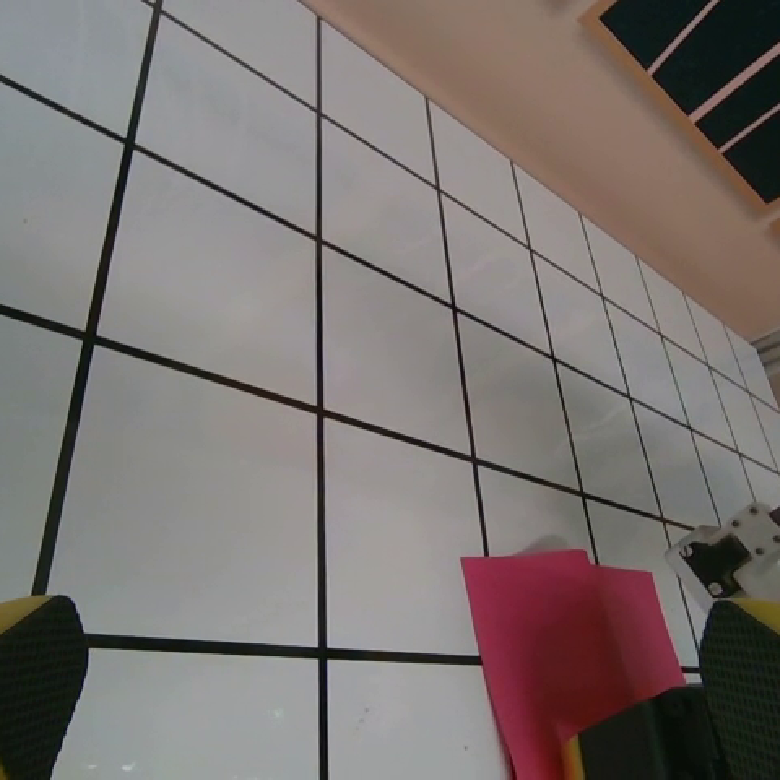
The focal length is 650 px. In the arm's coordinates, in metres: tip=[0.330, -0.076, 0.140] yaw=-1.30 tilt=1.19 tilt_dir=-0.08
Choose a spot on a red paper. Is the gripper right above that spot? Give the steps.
Red paper: at (572, 632)
Going straight down, the gripper lands at: (78, 720)
Gap right in the picture ≈ 0.241 m
Gap up in the picture ≈ 0.063 m
Picture right, in the arm's axes = (cos(yaw), sin(yaw)) = (cos(-1.30), sin(-1.30)) = (0.267, -0.964)
Picture up, in the arm's axes = (-sin(yaw), cos(yaw)) = (0.964, 0.267)
Move = gap right × picture right + gap up × picture up = 0.241 × (0.267, -0.964) + 0.063 × (0.964, 0.267) = (0.125, -0.216) m
Target = tip + move = (0.330, -0.076) + (0.125, -0.216) = (0.455, -0.292) m
Distance to move = √(0.125² + (-0.216)²) = 0.250 m
Lined up (within 0.02 m)? 0.250 ≥ 0.02, so no
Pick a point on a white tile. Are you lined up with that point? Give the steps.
White tile: at (186, 537)
Going straight down, the gripper lands at: (78, 720)
Gap right in the picture ≈ 0.020 m
Gap up in the picture ≈ 0.059 m
Picture right, in the arm's axes = (cos(yaw), sin(yaw)) = (cos(-1.30), sin(-1.30)) = (0.267, -0.964)
Picture up, in the arm's axes = (-sin(yaw), cos(yaw)) = (0.964, 0.267)
Move = gap right × picture right + gap up × picture up = 0.020 × (0.267, -0.964) + 0.059 × (0.964, 0.267) = (0.062, -0.004) m
Target = tip + move = (0.330, -0.076) + (0.062, -0.004) = (0.392, -0.080) m
Distance to move = √(0.062² + (-0.004)²) = 0.062 m
Lined up (within 0.02 m)? 0.062 ≥ 0.02, so no
